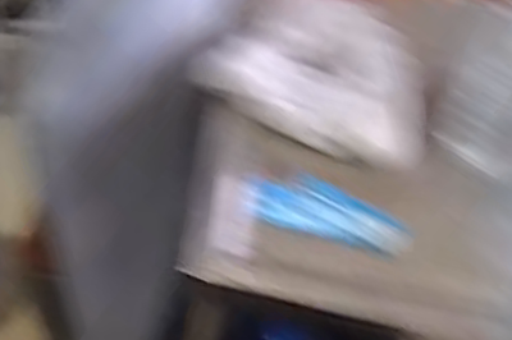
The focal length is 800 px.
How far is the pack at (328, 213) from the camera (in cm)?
77.6
